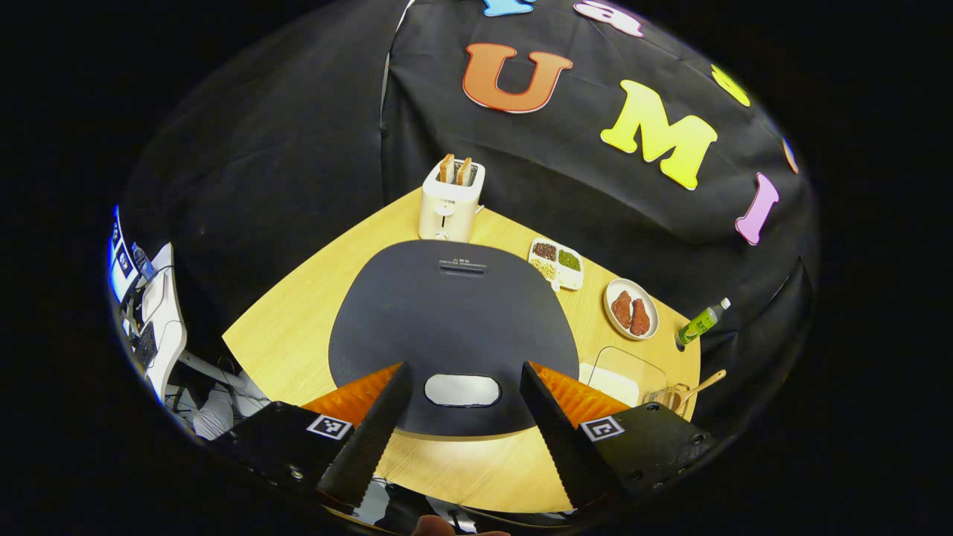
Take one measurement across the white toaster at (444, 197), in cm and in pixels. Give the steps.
True size ≈ 11.8 cm
Edges: (421, 193), (477, 204)
Size in the image = √((477 - 421)² + (204 - 193)²) = 57 px
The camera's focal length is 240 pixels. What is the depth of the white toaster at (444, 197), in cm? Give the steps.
Distance from the camera = focal length · true size / size in the image = 240 · 11.8 / 57 = 49.7 cm
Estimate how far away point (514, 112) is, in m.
0.570
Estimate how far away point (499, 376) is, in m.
0.182
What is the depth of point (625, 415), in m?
0.068
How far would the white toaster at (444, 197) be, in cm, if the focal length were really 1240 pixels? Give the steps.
Distance from the camera = focal length · true size / size in the image = 1240 · 11.8 / 57 = 256.7 cm
